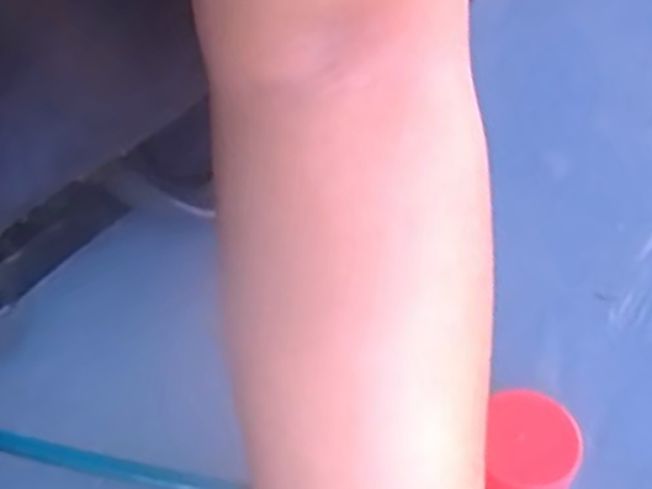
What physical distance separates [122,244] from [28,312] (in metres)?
0.085

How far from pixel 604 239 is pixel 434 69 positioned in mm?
436

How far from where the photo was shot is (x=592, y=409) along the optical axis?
624 millimetres

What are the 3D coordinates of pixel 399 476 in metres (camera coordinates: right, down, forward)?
(0.024, 0.076, 0.309)

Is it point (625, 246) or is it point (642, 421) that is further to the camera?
point (625, 246)

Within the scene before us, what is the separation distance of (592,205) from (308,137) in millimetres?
479

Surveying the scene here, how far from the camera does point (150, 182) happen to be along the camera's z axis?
2.149ft

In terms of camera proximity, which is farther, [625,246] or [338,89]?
[625,246]

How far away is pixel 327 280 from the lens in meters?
0.315

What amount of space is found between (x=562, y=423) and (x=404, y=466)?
269 mm

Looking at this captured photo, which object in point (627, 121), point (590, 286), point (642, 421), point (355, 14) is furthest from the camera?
point (627, 121)

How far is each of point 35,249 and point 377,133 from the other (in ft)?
1.423

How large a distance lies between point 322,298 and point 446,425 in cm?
5.9

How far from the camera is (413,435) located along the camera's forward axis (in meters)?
0.310

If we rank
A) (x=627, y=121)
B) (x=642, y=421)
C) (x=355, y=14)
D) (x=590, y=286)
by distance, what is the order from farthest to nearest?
(x=627, y=121) > (x=590, y=286) > (x=642, y=421) > (x=355, y=14)

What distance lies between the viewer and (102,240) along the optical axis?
0.688 meters

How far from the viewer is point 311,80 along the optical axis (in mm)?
317

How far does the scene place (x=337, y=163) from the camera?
0.317 m

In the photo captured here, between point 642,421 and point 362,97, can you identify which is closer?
point 362,97

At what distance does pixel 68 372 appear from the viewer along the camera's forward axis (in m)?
0.616

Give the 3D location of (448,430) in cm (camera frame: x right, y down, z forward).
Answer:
(4.0, 6.2, 31.2)

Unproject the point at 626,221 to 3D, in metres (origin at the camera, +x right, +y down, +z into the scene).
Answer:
(0.230, -0.018, 0.731)

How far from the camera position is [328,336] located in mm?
314
